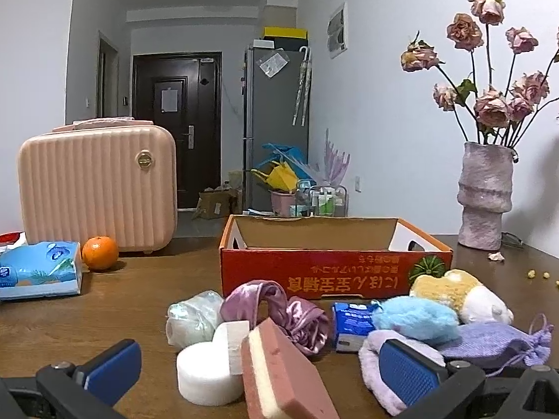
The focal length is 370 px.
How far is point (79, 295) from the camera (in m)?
0.498
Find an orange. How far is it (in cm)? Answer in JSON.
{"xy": [101, 253], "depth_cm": 58.2}
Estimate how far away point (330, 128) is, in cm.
259.0
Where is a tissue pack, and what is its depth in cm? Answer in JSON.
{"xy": [36, 268], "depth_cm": 46.0}
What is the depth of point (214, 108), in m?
4.711
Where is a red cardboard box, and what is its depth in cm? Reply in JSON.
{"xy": [334, 266], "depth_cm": 48.6}
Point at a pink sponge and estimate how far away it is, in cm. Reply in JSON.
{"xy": [287, 382], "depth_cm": 21.9}
